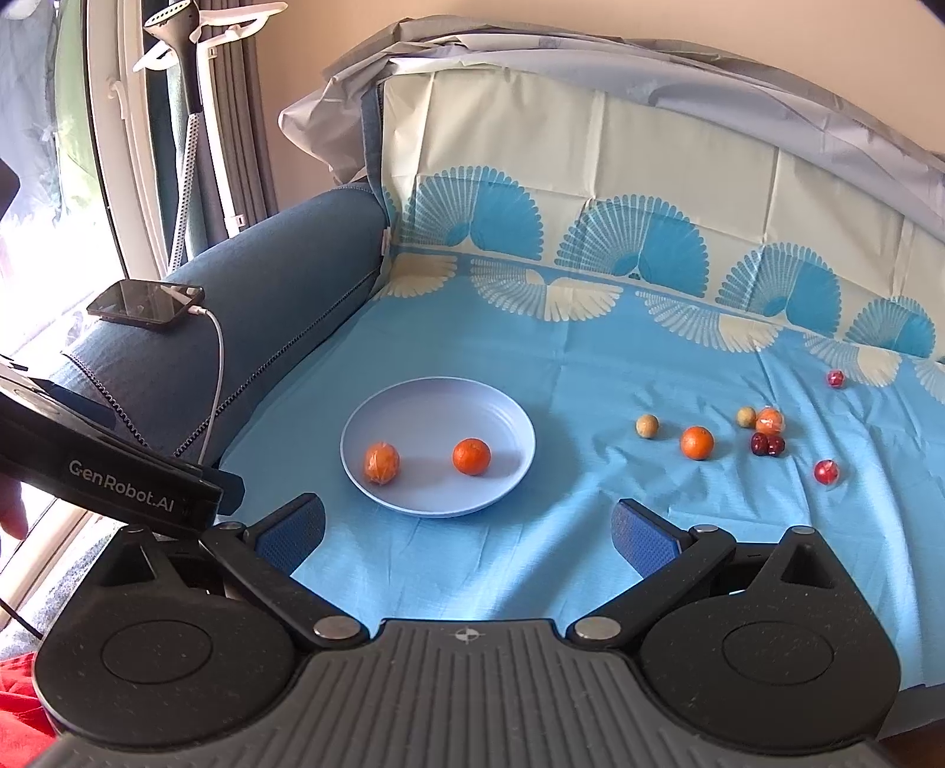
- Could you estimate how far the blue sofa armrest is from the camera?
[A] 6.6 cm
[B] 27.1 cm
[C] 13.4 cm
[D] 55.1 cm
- D
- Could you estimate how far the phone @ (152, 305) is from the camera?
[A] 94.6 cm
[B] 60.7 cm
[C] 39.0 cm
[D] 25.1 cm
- C
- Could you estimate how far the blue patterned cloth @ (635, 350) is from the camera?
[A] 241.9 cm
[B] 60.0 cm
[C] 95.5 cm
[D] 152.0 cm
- B
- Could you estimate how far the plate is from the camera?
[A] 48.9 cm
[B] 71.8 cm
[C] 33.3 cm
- A
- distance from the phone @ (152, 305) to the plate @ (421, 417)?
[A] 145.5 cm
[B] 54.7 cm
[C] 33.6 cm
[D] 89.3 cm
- C
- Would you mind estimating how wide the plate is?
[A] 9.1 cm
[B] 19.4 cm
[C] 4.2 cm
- B
